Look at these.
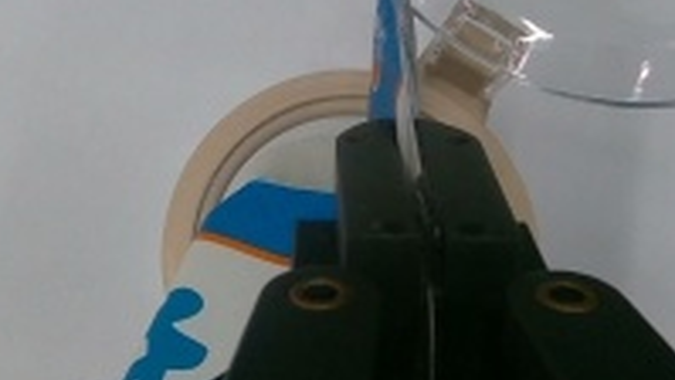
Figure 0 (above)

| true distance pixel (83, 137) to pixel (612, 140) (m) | 0.183 |
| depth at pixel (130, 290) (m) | 0.241 |
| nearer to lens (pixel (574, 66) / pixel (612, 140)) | pixel (574, 66) |
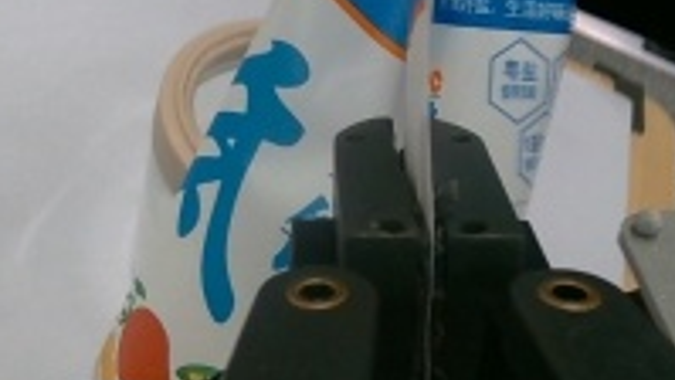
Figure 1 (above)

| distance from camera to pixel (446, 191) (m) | 0.095 |
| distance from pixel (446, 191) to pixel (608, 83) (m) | 0.391 |
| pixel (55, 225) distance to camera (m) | 0.278 |
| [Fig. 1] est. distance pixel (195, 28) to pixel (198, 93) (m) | 0.152 |
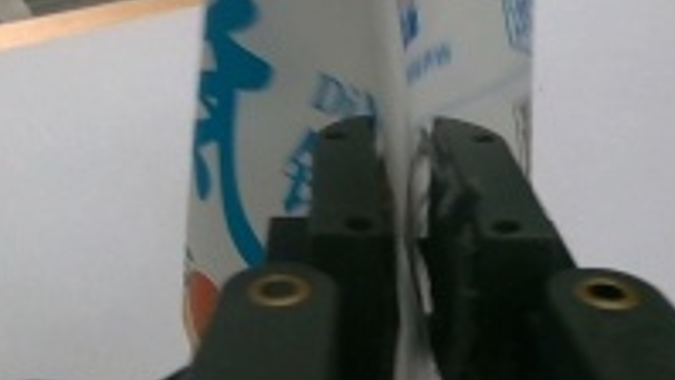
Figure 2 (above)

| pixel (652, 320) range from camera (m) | 0.071 |
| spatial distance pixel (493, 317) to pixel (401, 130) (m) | 0.033 |
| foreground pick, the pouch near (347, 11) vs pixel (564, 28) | pouch near (347, 11) |
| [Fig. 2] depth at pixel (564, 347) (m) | 0.070 |
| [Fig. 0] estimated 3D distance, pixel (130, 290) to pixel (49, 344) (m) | 0.031 |
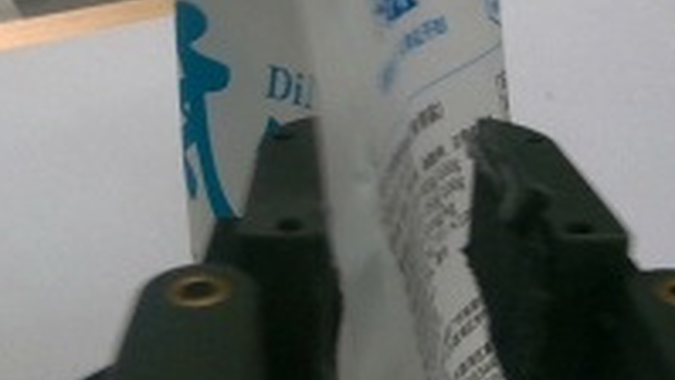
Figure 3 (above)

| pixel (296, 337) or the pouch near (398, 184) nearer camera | pixel (296, 337) |
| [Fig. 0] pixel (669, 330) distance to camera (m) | 0.250 |
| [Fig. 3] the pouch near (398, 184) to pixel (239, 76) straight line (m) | 0.033 |
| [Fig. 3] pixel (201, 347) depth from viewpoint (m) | 0.068 |
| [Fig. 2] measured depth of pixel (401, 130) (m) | 0.105 |
